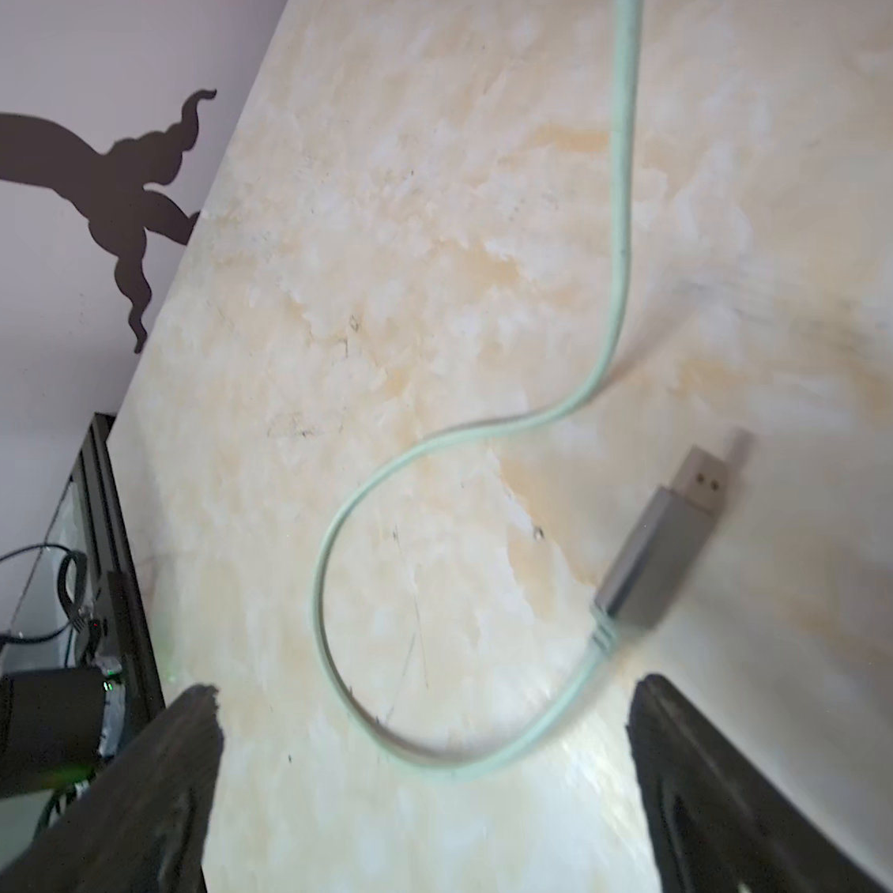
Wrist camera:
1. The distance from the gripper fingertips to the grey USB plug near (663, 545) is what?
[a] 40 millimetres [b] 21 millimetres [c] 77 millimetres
c
